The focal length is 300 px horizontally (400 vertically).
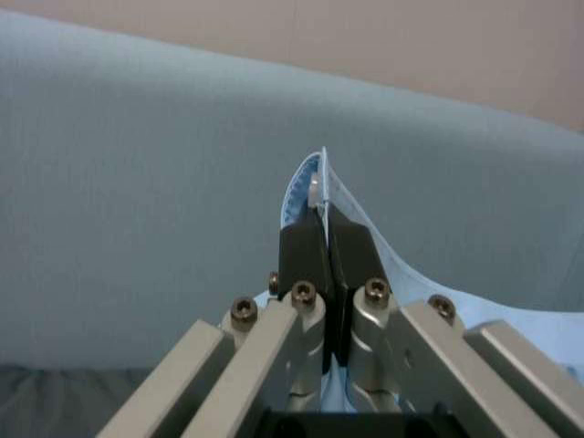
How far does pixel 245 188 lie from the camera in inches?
17.12

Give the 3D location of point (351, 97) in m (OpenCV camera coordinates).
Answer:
(0.095, -0.140, 0.447)

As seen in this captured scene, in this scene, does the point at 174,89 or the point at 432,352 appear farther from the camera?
the point at 174,89

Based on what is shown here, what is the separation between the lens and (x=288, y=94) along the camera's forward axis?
42.1 centimetres

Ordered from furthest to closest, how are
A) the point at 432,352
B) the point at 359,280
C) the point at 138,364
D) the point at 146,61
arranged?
the point at 138,364
the point at 146,61
the point at 359,280
the point at 432,352

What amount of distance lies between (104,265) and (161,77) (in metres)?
0.216

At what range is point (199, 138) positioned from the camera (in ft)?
1.327

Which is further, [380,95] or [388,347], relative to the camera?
[380,95]

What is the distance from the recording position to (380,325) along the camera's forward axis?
85 mm

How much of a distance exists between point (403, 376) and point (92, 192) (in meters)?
0.435

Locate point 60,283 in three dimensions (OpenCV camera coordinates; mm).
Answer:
(-322, 66, 414)

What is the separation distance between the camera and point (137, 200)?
0.407 metres

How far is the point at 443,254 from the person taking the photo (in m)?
0.540

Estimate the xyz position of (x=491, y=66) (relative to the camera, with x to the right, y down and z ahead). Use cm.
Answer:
(42.4, -24.3, 61.5)

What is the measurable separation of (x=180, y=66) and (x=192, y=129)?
0.063 metres

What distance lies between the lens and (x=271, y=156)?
430 millimetres

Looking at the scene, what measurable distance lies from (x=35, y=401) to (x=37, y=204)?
7.59 inches

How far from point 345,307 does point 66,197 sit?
432 mm

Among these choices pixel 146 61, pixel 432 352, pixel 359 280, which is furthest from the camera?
pixel 146 61

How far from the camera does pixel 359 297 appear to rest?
0.299 ft

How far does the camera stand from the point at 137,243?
1.383 ft

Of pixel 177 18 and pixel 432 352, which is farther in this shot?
pixel 177 18
